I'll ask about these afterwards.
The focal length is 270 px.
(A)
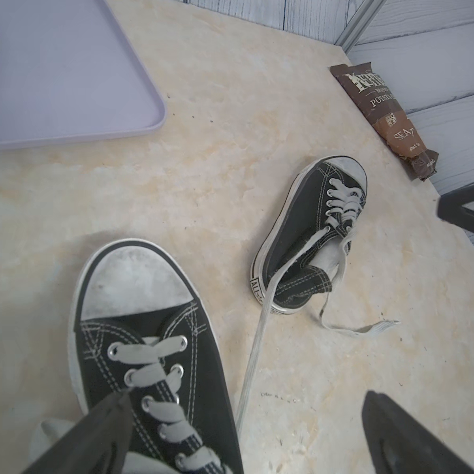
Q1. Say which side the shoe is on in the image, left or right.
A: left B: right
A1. A

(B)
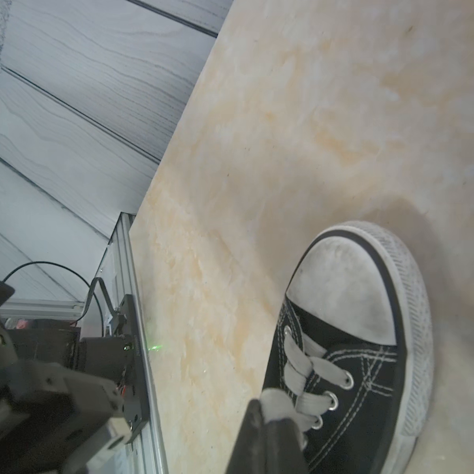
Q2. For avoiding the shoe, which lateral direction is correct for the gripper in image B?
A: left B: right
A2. A

